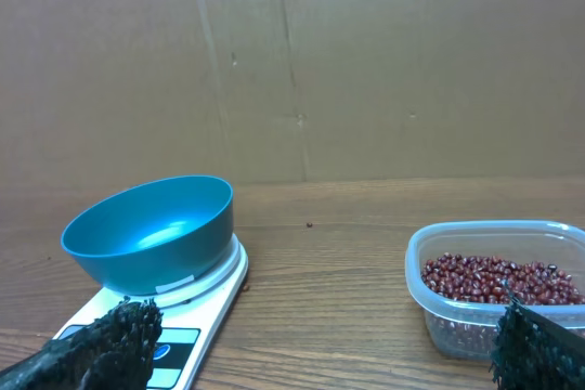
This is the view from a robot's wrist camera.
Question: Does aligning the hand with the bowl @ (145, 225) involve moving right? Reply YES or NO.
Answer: NO

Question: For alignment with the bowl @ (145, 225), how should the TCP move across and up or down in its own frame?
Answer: The sideways and vertical offset from the gripper's axis to the bowl @ (145, 225) is 231 millimetres left and 144 millimetres down.

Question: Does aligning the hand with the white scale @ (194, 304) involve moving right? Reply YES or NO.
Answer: NO

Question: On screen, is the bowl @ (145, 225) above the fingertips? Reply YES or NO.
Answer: YES.

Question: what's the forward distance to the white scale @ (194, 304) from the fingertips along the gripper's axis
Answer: The along-axis distance from the fingertips to the white scale @ (194, 304) works out to 196 millimetres.

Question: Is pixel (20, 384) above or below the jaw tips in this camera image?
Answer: Pixel (20, 384) appears below the jaw tips in the camera image.

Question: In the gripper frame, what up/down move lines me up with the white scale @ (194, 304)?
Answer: The up/down offset of the white scale @ (194, 304) from the tool axis, in the gripper's frame, is 172 millimetres down.

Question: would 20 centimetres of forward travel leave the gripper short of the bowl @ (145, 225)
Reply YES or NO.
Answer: YES

